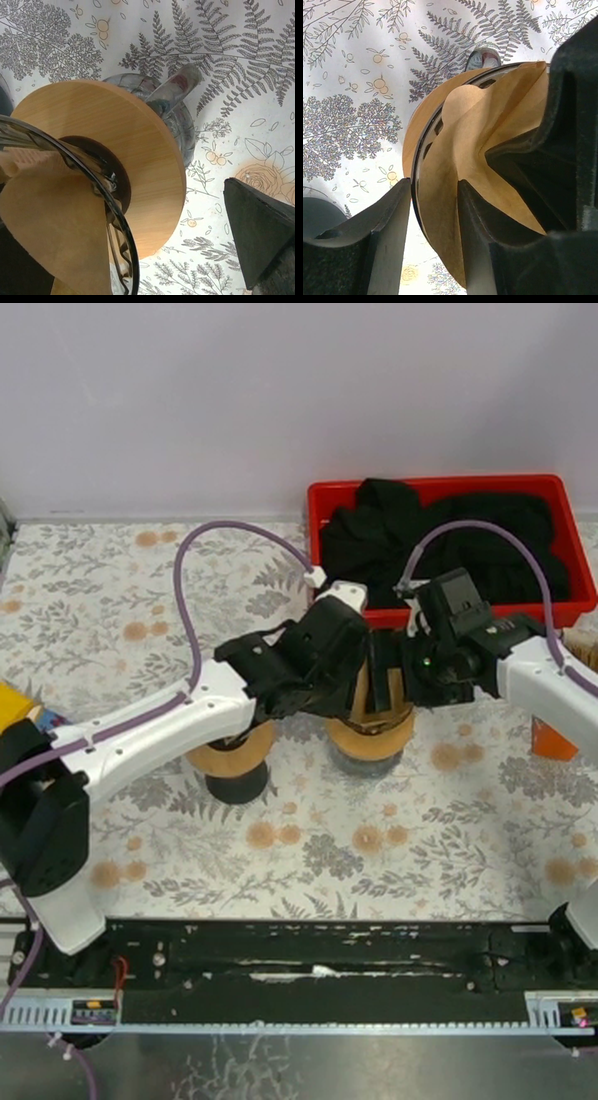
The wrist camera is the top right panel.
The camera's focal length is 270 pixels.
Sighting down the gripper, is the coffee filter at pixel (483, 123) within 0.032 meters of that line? No.
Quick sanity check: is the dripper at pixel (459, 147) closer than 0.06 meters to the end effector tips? Yes.
